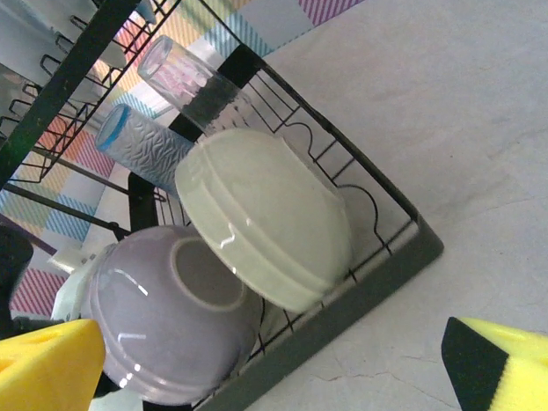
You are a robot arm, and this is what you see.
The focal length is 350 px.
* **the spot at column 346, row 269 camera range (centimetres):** 23.9
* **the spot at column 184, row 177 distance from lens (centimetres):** 22.7
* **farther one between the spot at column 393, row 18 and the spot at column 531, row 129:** spot at column 393, row 18
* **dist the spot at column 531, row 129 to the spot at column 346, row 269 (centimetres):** 18.1
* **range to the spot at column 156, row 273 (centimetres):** 24.3
